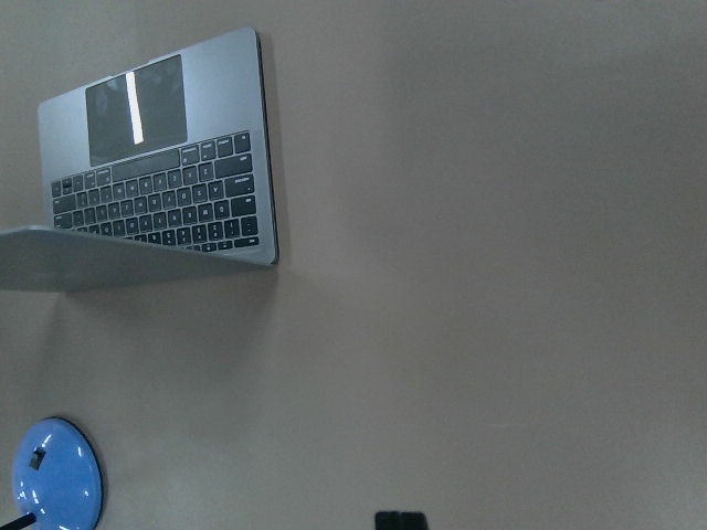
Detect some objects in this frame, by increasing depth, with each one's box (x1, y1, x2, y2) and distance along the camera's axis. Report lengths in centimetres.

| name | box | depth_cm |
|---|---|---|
| silver laptop | [0, 28, 278, 290] | 49.1 |
| blue pot lid | [12, 417, 103, 530] | 55.4 |

